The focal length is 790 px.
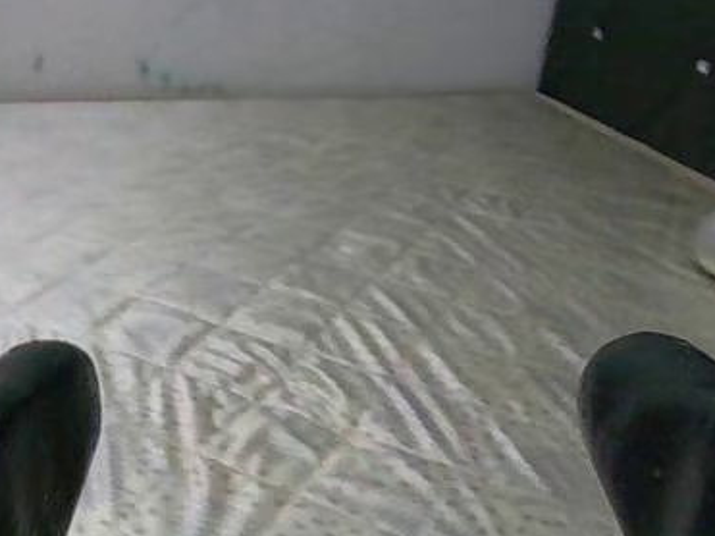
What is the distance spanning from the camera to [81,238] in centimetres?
90.2

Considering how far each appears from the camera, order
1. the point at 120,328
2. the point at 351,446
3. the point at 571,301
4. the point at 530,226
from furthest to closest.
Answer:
1. the point at 530,226
2. the point at 571,301
3. the point at 120,328
4. the point at 351,446

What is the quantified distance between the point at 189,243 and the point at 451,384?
1.217 ft

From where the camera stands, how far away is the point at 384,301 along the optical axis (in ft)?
2.81

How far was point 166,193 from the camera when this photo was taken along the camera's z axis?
1041 mm

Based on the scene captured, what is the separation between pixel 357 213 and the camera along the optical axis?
1054 mm

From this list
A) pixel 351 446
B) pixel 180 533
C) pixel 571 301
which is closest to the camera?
pixel 180 533

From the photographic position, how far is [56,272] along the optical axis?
82.8 centimetres

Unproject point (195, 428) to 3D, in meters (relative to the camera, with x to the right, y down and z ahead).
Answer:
(-0.134, 0.133, 0.631)

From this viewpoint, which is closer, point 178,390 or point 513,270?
point 178,390

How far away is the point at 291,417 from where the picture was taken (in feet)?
2.17

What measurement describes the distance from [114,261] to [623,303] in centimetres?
57.9

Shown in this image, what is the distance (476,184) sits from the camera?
3.963ft

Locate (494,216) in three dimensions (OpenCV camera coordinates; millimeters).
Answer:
(185, -67, 1100)

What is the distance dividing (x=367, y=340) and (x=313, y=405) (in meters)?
0.12

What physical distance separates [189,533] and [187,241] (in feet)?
1.50

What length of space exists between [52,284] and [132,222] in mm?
169

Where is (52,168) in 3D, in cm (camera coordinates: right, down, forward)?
(-42.6, -13.8, 107.8)

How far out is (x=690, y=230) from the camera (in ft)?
3.73

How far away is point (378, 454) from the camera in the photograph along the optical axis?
2.067 ft

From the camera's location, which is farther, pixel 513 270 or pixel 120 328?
pixel 513 270

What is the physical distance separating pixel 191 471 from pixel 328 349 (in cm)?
21.3

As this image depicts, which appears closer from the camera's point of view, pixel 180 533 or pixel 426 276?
pixel 180 533
